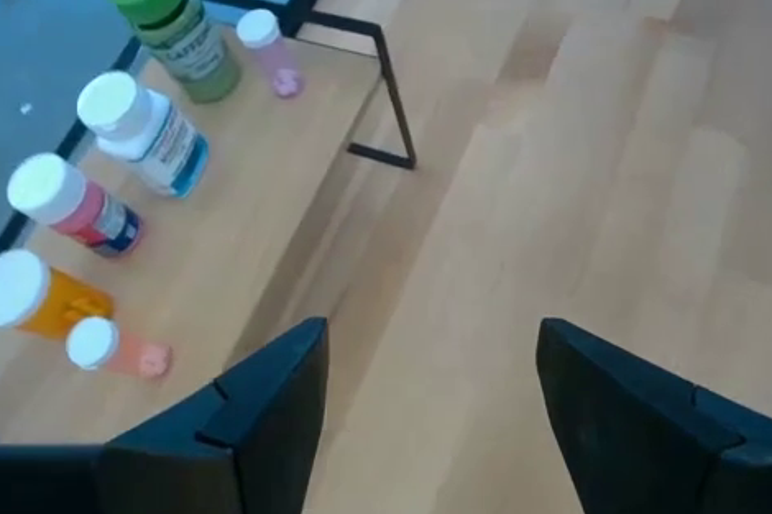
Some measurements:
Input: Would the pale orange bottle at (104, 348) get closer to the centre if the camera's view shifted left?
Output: Yes
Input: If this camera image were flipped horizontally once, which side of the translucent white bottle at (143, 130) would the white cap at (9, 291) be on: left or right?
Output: Right
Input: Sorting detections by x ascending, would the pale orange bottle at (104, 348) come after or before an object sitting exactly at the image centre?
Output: Before
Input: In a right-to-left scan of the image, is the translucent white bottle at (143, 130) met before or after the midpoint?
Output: After
